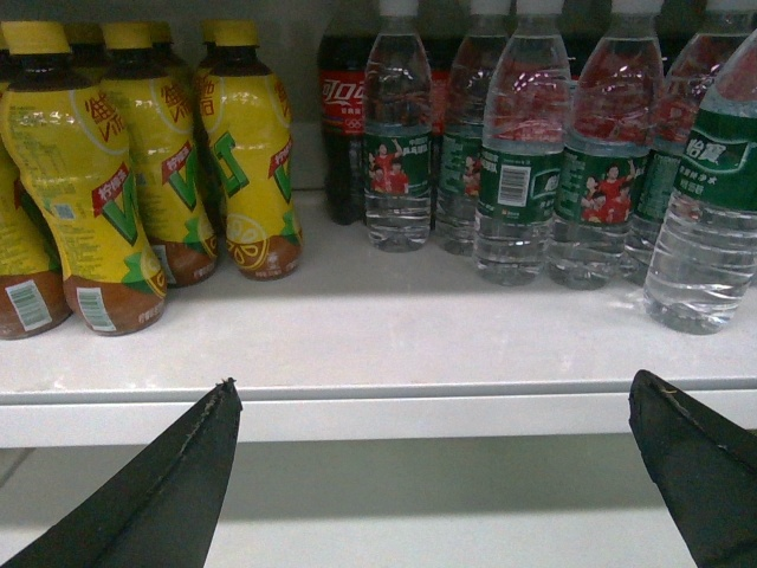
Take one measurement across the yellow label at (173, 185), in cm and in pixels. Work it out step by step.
Real size ~ 13.3 cm
Edges: (140, 80), (193, 248)
Size in pixels = sqrt((193 - 140)**2 + (248 - 80)**2) = 176 px
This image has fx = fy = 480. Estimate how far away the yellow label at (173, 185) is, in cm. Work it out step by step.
Depth = focal length * real size / size in pixels = 480 * 13.3 / 176 = 36.3 cm
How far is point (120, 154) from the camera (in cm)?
30.8
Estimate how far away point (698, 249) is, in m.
0.322
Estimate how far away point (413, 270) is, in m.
0.446
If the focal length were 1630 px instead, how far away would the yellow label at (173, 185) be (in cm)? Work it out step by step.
Depth = focal length * real size / size in pixels = 1630 * 13.3 / 176 = 123.2 cm
